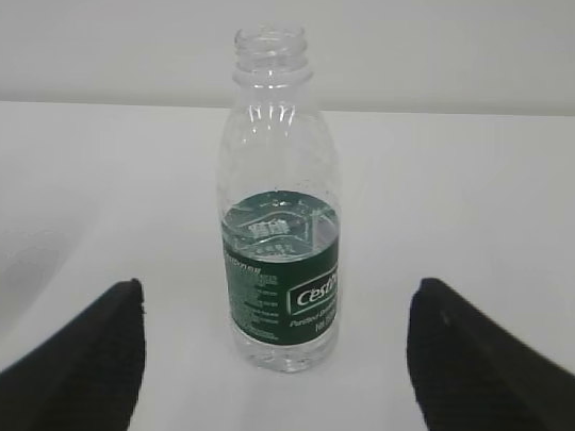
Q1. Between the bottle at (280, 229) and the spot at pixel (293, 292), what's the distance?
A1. 3.5 cm

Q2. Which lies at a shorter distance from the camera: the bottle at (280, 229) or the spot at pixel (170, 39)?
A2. The bottle at (280, 229)

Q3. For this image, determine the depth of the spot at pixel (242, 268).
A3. 26.2 cm

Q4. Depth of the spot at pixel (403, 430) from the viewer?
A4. 26.8 cm

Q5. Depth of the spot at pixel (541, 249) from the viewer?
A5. 37.2 cm

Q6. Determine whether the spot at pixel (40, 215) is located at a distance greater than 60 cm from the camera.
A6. No

